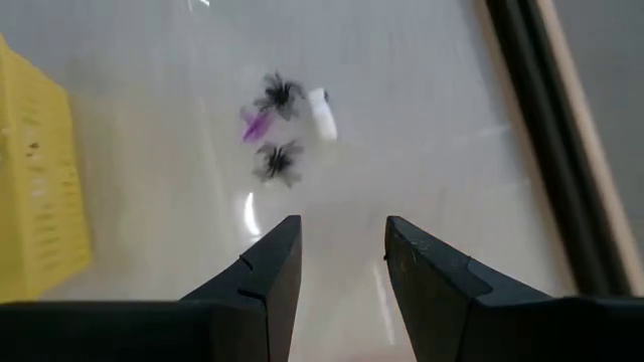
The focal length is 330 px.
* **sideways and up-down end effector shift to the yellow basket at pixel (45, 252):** 16.3 cm to the left, then 4.6 cm down.
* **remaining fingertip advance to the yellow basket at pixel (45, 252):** 5.8 cm.
